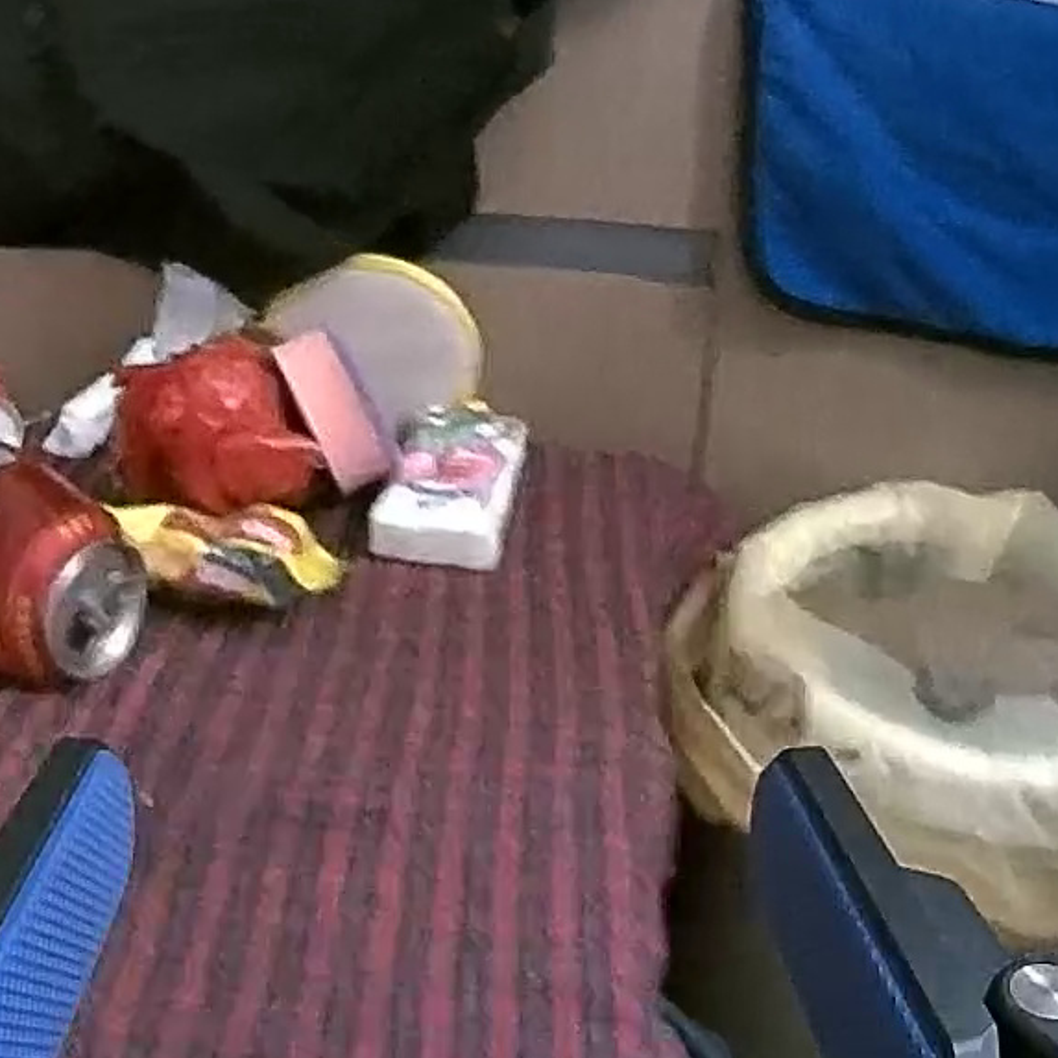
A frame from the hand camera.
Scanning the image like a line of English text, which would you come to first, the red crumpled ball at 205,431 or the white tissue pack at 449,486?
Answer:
The red crumpled ball
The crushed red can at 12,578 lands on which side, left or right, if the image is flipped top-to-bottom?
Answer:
Left
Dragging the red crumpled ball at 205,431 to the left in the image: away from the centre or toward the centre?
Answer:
Away from the centre
